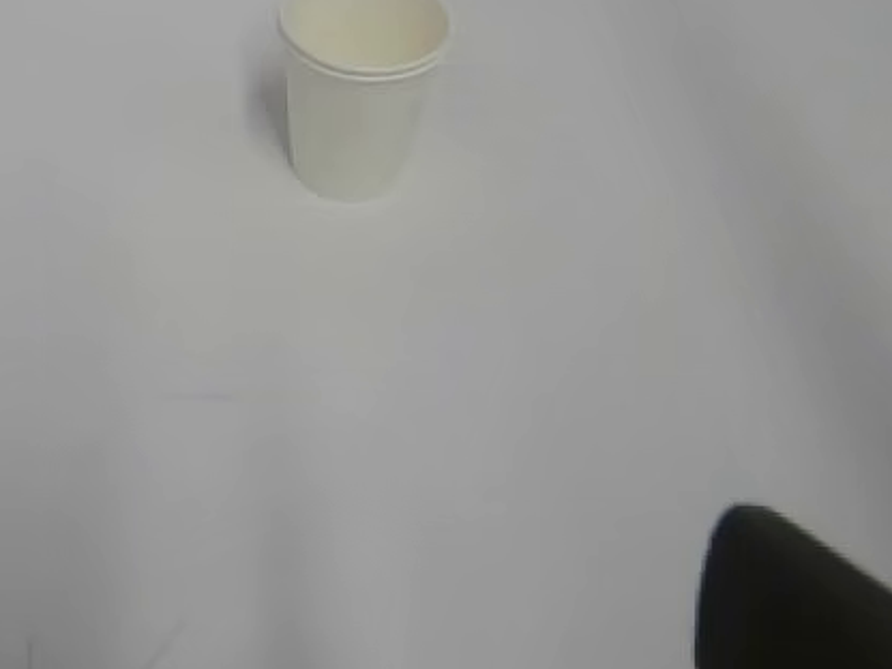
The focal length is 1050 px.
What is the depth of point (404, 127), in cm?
43.8
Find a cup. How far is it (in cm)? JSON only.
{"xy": [365, 26], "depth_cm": 46.1}
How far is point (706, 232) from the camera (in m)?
0.47
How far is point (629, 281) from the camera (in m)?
0.45
